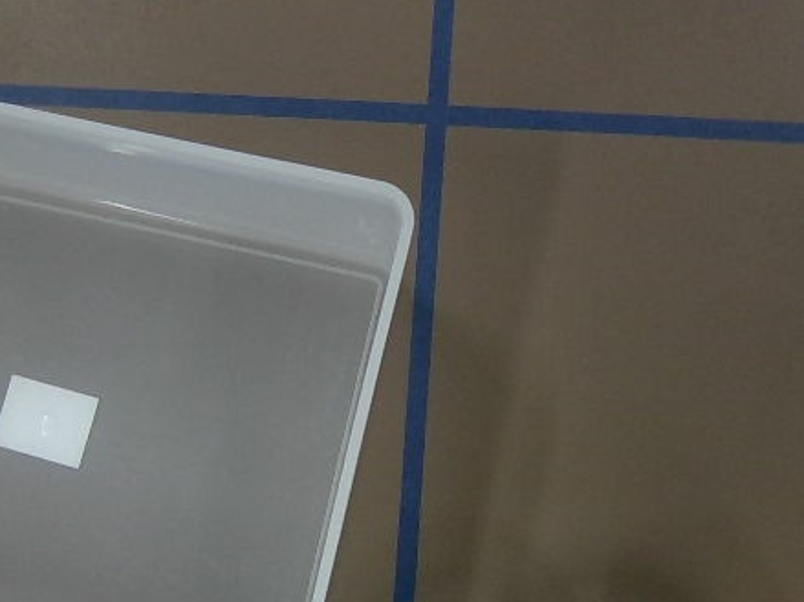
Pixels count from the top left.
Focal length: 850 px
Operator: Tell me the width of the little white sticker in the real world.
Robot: approx. 4.5 cm
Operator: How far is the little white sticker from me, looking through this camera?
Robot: approx. 41.4 cm
